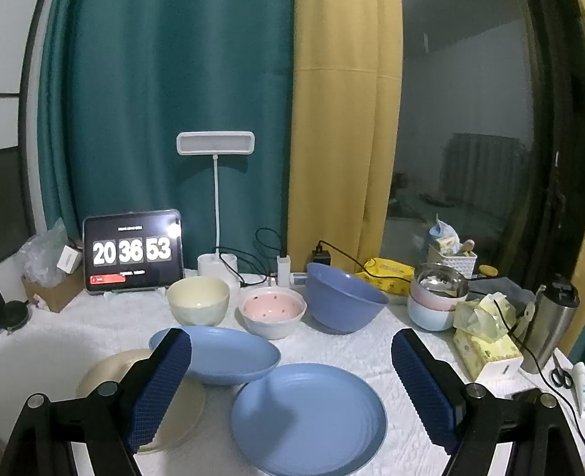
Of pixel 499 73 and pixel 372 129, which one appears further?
pixel 499 73

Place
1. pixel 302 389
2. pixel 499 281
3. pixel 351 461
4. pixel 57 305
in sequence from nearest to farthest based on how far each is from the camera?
pixel 351 461, pixel 302 389, pixel 57 305, pixel 499 281

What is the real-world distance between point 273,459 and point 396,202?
835mm

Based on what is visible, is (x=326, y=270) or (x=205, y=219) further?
(x=205, y=219)

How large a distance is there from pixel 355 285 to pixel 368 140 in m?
0.30

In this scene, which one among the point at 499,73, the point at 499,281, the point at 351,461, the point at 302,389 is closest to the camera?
the point at 351,461

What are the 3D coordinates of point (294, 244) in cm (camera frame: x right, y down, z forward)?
(0.5, 1.4, 65.3)

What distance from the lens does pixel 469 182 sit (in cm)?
102.5

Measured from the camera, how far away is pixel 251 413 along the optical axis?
1.013 ft

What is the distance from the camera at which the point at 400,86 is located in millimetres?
507

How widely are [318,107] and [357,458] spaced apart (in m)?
0.58

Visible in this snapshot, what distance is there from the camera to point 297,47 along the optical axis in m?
0.49

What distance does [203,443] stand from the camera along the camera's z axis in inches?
10.46

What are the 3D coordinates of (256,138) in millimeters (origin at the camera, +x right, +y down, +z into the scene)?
(-80, -221, 602)

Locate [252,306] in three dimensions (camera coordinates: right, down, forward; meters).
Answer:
(-0.075, 0.129, 0.520)

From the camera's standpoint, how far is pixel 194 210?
2.082 ft

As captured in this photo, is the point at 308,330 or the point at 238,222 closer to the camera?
the point at 308,330

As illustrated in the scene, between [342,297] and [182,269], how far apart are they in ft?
1.24

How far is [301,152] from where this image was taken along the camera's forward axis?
57.0 cm

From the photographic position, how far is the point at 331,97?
505 mm

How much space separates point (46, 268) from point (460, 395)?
669 mm

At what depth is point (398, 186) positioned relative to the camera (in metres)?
0.90

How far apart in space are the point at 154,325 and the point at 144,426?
18.98 inches
